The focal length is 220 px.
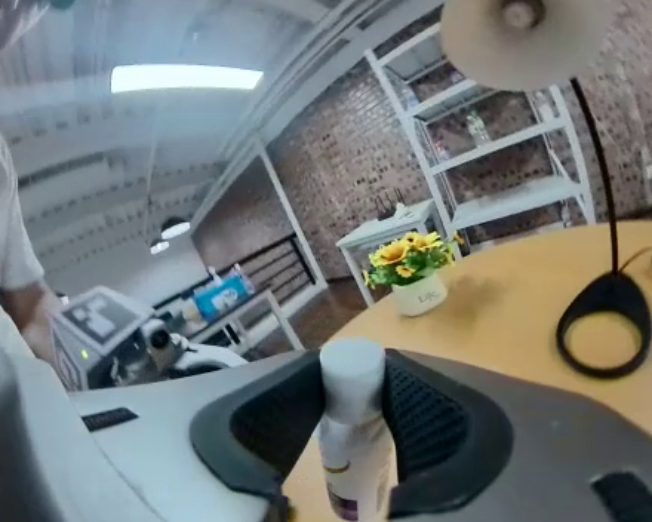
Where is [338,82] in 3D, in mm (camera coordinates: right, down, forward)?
(94, -1983, 2037)

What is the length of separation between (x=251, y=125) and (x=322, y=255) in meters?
2.129

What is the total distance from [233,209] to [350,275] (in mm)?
2965

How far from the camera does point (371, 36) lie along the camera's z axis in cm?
156.5

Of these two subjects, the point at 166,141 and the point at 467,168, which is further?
the point at 166,141

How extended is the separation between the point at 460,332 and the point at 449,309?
86mm

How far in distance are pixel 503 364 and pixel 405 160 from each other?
220.2 centimetres

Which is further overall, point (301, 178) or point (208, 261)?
point (208, 261)

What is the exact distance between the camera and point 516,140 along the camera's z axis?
3.053ft

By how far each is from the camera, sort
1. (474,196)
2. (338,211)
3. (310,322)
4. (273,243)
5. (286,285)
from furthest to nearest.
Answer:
(286,285)
(273,243)
(338,211)
(310,322)
(474,196)

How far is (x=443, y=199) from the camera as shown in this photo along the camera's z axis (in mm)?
1941

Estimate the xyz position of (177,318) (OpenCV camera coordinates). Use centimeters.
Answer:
(-127.0, 50.2, 175.2)

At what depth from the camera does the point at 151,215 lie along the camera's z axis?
16.491ft

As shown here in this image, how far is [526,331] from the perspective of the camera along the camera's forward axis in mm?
277

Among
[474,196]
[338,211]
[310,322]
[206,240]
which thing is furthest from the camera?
[206,240]

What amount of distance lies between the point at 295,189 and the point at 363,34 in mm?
2162

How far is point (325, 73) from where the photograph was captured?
2048mm

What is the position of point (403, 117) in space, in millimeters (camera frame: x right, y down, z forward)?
(515, -972, 1273)

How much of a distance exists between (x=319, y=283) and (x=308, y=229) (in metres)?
0.877

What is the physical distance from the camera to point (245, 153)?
334.7cm

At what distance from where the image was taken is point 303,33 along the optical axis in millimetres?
1746

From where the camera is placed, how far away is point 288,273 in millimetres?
3669

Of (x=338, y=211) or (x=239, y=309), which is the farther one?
(x=338, y=211)
